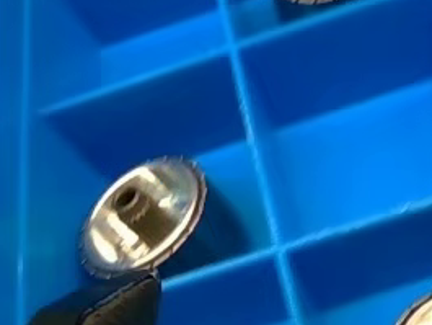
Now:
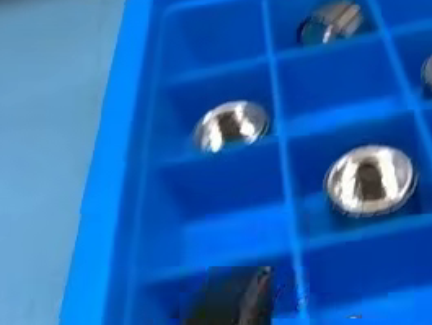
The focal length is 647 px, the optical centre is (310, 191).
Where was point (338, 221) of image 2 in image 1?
[286, 10]
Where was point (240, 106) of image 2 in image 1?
out of view
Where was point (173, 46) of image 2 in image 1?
out of view
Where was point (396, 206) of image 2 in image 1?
out of view
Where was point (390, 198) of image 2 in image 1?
out of view
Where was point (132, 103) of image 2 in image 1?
out of view
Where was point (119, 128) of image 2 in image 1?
out of view
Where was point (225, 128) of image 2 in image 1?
out of view
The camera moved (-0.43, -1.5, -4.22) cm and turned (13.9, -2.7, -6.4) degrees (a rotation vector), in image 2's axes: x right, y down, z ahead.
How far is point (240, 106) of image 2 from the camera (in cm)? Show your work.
In image 1: out of view, so can't triangulate
Depth ≈ 26.3 cm
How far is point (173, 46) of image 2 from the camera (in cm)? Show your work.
In image 1: out of view, so can't triangulate
Depth ≈ 29.5 cm
